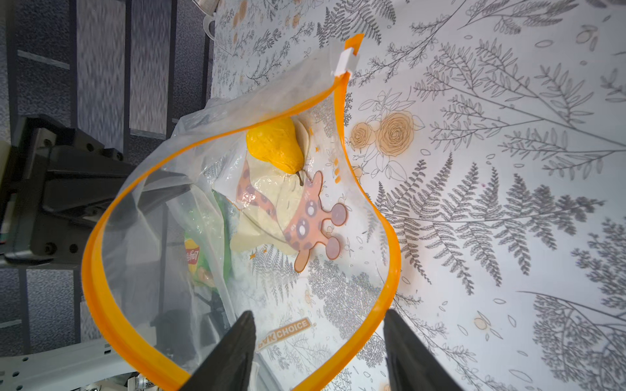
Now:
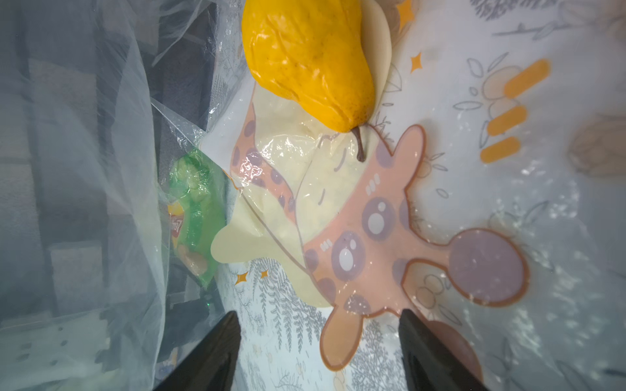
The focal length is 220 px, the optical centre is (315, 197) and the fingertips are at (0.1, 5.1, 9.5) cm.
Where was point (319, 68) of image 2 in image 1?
[279, 151]
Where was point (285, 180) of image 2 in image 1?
[269, 199]
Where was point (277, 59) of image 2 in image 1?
[261, 149]
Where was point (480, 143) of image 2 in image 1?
[333, 177]
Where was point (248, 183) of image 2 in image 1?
[247, 205]
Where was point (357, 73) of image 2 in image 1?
[294, 152]
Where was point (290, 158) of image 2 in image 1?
[270, 187]
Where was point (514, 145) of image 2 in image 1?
[340, 177]
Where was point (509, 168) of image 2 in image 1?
[340, 184]
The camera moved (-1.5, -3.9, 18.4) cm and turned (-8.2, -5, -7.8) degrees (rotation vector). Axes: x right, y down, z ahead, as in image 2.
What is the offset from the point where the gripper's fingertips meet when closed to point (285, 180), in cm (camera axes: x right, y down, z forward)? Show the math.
In image 1: (269, 199)
Lens distortion: small, but non-square pixels can throw off triangulation
Depth by eye ≈ 20.1 cm
Right of the camera = (x - centre x) × depth / focal length = (285 - 315) × 20.1 / 220 = -2.7 cm
Down from the camera = (y - centre y) × depth / focal length = (180 - 197) × 20.1 / 220 = -1.6 cm
Offset = (right, down, depth) - fingertips = (-2.7, -1.6, 20.1) - (0.1, 5.1, 9.5) = (-2.8, -6.7, 10.6) cm
If I closed now, would that point be between the fingertips? no
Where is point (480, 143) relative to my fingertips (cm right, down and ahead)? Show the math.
In image 1: (333, 177)
Lens distortion: small
With the camera's turn undone = (333, 177) rotated by (8.2, 5, 7.8) degrees = (358, 148)
Disparity in x = 358 - 480 = -122 px
Pixels from centre = 358 - 315 = 43 px
Depth = (focal length × move right - pixels from centre × move ahead) / disparity = (220 × (-1.5) - 43 × 18.4) / (-122) = (-330 - 791.2) / (-122) = -1121.2 / (-122) = 9.2 cm
Right of the camera ≈ 6.9 cm
Down from the camera ≈ -2.1 cm
Offset = (right, down, depth) - fingertips = (6.9, -2.1, 9.2) - (0.1, 5.1, 9.5) = (6.8, -7.2, -0.3) cm
If I closed now, would that point be between the fingertips? no
